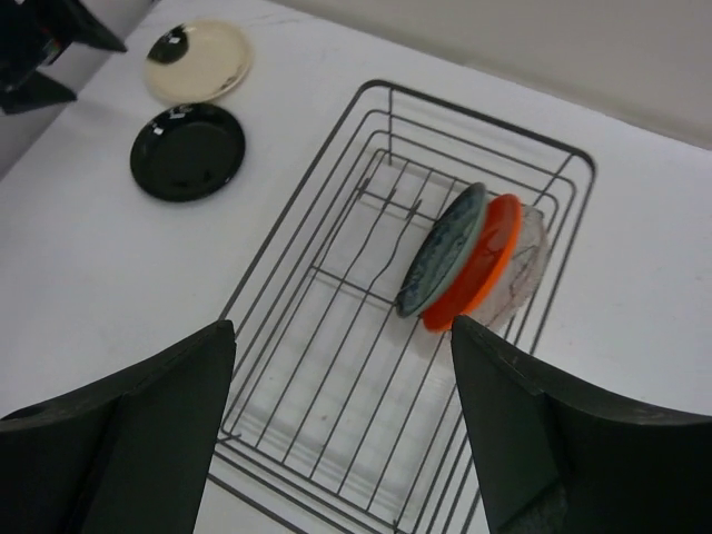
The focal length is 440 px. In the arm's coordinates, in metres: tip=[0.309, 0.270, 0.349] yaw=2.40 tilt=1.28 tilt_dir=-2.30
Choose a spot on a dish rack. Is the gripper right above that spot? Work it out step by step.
Dish rack: at (342, 431)
Where the gripper would land: (370, 414)
Offset right in the image ≈ -0.030 m
Offset up in the image ≈ -0.015 m
Image right, in the arm's axes = (cos(yaw), sin(yaw)) = (cos(2.40), sin(2.40)) = (-0.737, 0.675)
Image up, in the arm's axes = (-sin(yaw), cos(yaw)) = (-0.675, -0.737)
Move = offset right × image right + offset up × image up = -0.030 × (-0.737, 0.675) + (-0.015) × (-0.675, -0.737) = (0.032, -0.009) m
Goal = tip + move = (0.309, 0.270) + (0.032, -0.009) = (0.341, 0.261) m
Length of the move = √(0.032² + (-0.009)²) = 0.033 m
Lined up (within 0.02 m)? 0.033 ≥ 0.02, so no
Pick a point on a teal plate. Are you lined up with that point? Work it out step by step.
Teal plate: at (418, 292)
Where the gripper would land: (370, 414)
Offset right in the image ≈ 0.051 m
Offset up in the image ≈ 0.107 m
Image right, in the arm's axes = (cos(yaw), sin(yaw)) = (cos(2.40), sin(2.40)) = (-0.737, 0.675)
Image up, in the arm's axes = (-sin(yaw), cos(yaw)) = (-0.675, -0.737)
Move = offset right × image right + offset up × image up = 0.051 × (-0.737, 0.675) + 0.107 × (-0.675, -0.737) = (-0.110, -0.044) m
Goal = tip + move = (0.309, 0.270) + (-0.110, -0.044) = (0.199, 0.226) m
Length of the move = √((-0.110)² + (-0.044)²) = 0.118 m
Lined up (within 0.02 m)? 0.118 ≥ 0.02, so no
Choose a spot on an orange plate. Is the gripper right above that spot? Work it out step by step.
Orange plate: at (483, 269)
Where the gripper would land: (370, 414)
Offset right in the image ≈ 0.100 m
Offset up in the image ≈ 0.102 m
Image right, in the arm's axes = (cos(yaw), sin(yaw)) = (cos(2.40), sin(2.40)) = (-0.737, 0.675)
Image up, in the arm's axes = (-sin(yaw), cos(yaw)) = (-0.675, -0.737)
Move = offset right × image right + offset up × image up = 0.100 × (-0.737, 0.675) + 0.102 × (-0.675, -0.737) = (-0.143, -0.008) m
Goal = tip + move = (0.309, 0.270) + (-0.143, -0.008) = (0.166, 0.262) m
Length of the move = √((-0.143)² + (-0.008)²) = 0.143 m
Lined up (within 0.02 m)? 0.143 ≥ 0.02, so no
